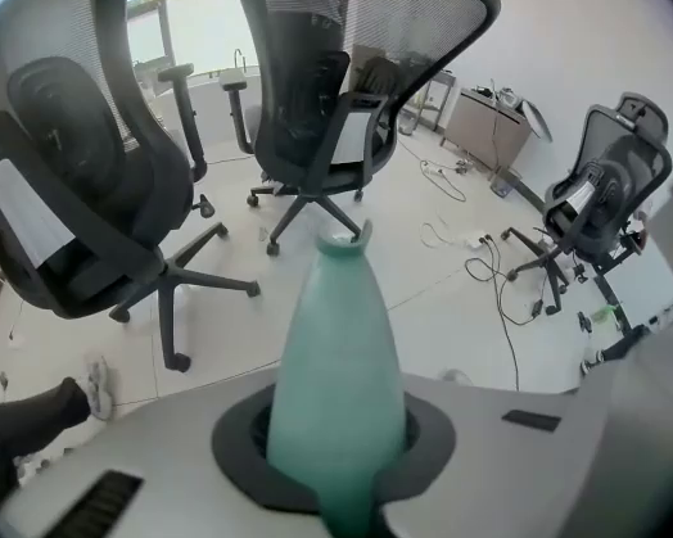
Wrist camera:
[request] Is the separation between the surface at x=186, y=366 and the camera under 0.5 metres?
[reply] nope
[request] Is the surface at x=394, y=206 at less than 0.8 metres from the camera?
[reply] nope
[request] camera to the surface at x=222, y=102 distance pls
I need it in m. Round it. Reply in plain English.
[reply] Around 1.6 metres.
[request] What's the distance between the surface at x=394, y=206 and the surface at x=222, y=102? I need it in m. Round it. Reply in plain English.
[reply] About 2.3 metres, straight-line.
[request] Is the surface at x=183, y=308 further away from the camera than the surface at x=393, y=204?
[reply] nope
